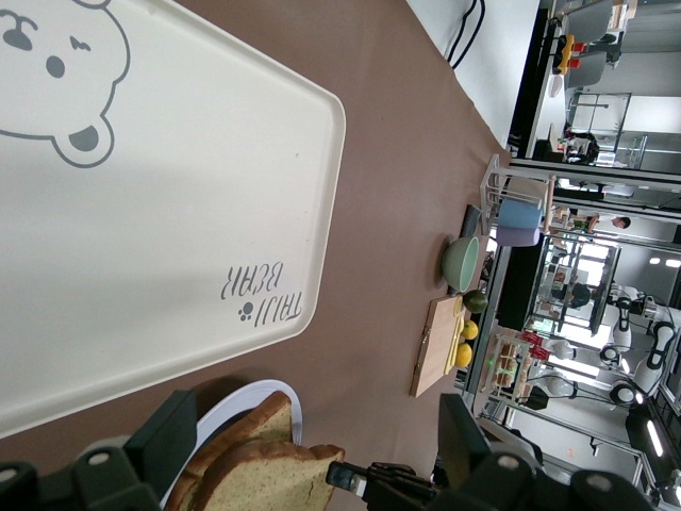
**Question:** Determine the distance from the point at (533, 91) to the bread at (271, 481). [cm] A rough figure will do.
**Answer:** 191

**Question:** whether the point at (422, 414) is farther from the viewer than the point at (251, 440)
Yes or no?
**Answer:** yes

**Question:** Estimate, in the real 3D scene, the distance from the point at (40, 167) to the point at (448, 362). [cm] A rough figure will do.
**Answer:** 110

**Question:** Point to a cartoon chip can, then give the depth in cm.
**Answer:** cartoon chip can not visible

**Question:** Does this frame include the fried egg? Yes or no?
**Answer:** no

